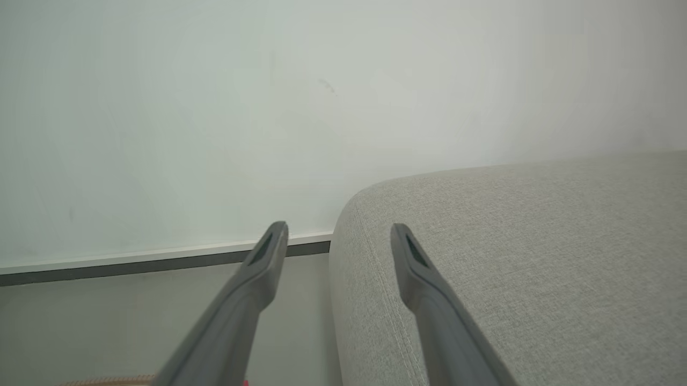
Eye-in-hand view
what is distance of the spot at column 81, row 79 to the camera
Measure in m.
Somewhere near 0.452 meters.
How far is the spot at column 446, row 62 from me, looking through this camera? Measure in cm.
Depth: 52.4 centimeters.
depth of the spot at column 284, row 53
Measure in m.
Roughly 0.480 meters from the viewpoint.
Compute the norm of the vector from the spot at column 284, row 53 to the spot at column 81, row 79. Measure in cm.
About 37.5 centimeters.
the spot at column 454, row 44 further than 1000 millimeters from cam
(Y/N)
N
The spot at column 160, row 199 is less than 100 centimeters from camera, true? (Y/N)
Y
